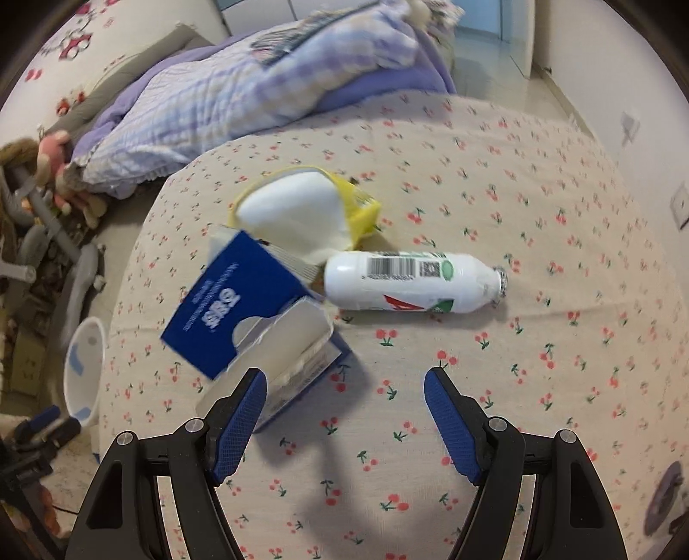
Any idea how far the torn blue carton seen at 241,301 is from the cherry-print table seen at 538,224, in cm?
24.9
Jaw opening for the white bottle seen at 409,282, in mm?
36
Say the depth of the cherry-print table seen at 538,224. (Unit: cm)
18.9
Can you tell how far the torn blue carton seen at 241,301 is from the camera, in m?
0.146
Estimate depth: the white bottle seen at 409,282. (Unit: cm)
15.3
